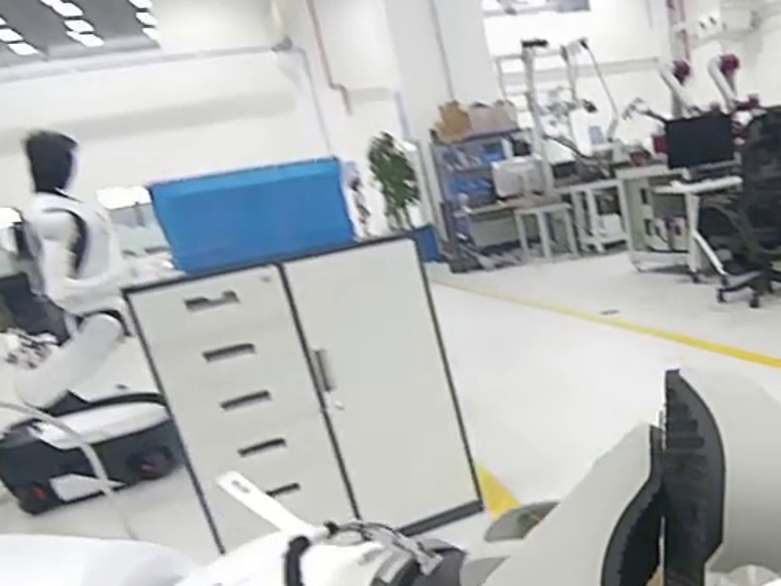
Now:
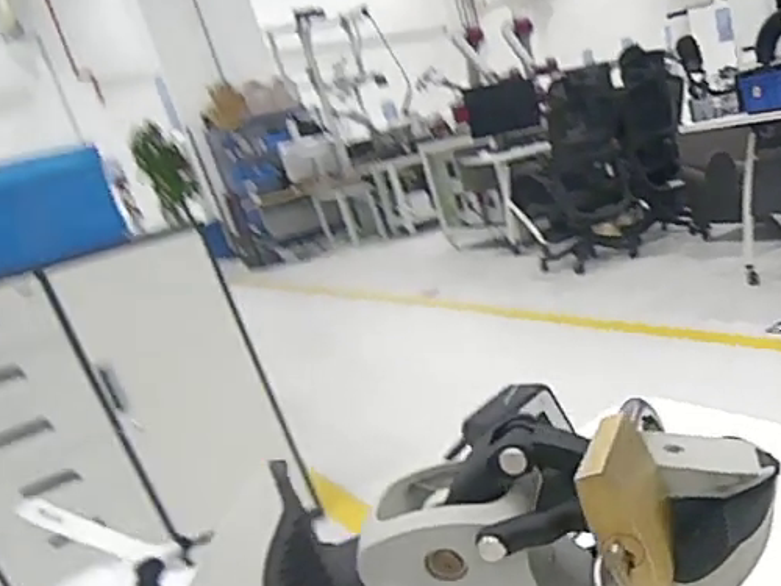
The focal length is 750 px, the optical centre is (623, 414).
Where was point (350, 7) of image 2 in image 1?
[571, 37]
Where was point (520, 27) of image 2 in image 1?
[727, 62]
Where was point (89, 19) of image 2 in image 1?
[347, 37]
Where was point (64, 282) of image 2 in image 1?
[298, 273]
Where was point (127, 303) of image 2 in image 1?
[346, 297]
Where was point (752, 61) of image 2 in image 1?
out of view
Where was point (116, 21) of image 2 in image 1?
[363, 41]
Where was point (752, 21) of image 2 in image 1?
out of view
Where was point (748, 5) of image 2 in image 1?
out of view
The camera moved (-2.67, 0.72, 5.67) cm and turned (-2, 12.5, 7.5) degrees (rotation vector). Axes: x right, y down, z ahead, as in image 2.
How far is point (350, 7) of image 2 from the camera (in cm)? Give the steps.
In image 1: (571, 37)
Lens distortion: too large to triangulate
Depth ≈ 599.9 cm
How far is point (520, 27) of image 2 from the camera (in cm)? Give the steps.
In image 1: (727, 62)
Lens distortion: small
With the camera's turn undone = (727, 62) rotated by (2, -12.5, -7.5) degrees = (514, 29)
Parallax in x = 514 − 520 = -6 px, too small to triangulate
Depth ≈ 585.0 cm
